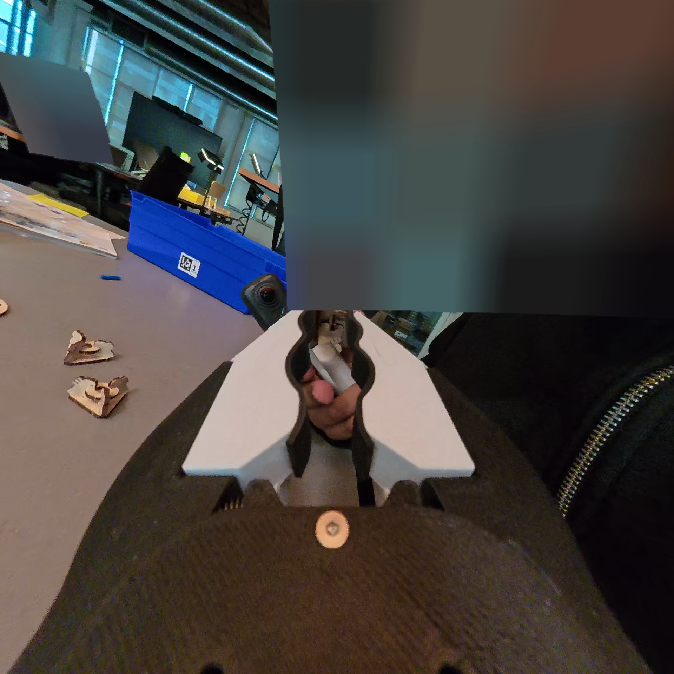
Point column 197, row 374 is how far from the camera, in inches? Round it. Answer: It's 11in away.
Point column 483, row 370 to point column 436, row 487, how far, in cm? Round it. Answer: 19cm or so.
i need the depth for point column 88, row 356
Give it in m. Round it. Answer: 0.22m or so.
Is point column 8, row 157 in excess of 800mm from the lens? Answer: Yes.
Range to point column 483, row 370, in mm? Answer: I'd say 227mm.
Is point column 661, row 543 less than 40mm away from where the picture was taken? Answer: No.
